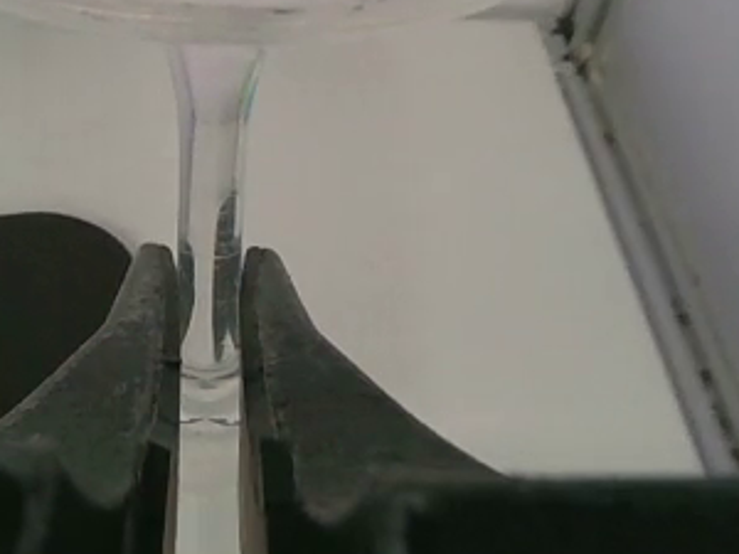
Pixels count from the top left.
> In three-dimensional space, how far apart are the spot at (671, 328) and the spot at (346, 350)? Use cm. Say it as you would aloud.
Seventeen centimetres.
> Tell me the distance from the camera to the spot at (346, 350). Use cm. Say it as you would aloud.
Forty-nine centimetres.
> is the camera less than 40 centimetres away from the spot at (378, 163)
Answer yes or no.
No.
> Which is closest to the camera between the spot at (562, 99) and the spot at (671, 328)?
The spot at (671, 328).
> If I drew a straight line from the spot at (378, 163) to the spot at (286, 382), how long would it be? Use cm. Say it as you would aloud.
Forty-nine centimetres.
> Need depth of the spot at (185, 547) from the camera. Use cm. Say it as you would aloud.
Forty-two centimetres.
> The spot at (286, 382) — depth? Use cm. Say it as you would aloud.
Nine centimetres.
